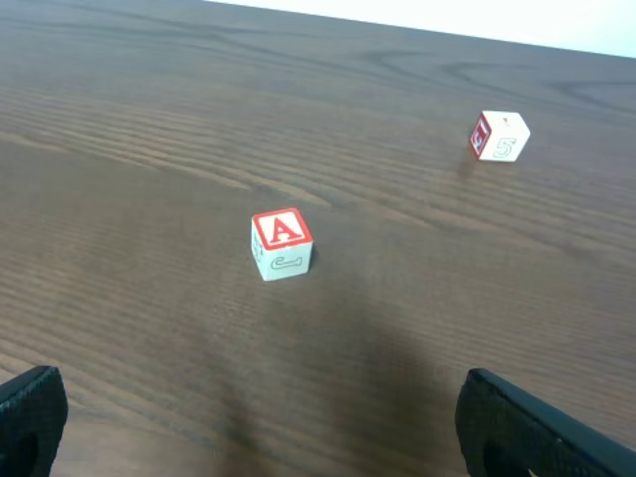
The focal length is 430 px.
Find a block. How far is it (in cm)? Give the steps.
Position in the image: (282, 240)
Endpoints: (275, 210), (288, 275)
Span in the image = √((288 − 275)² + (275 − 210)²) = 66 px
Real span ≈ 4.1 cm
Depth = focal length × real span ÷ span in the image = 430 × 4.1 ÷ 66 = 26.7 cm
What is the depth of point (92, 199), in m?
0.312
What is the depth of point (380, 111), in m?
0.400
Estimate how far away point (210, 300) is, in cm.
25.8
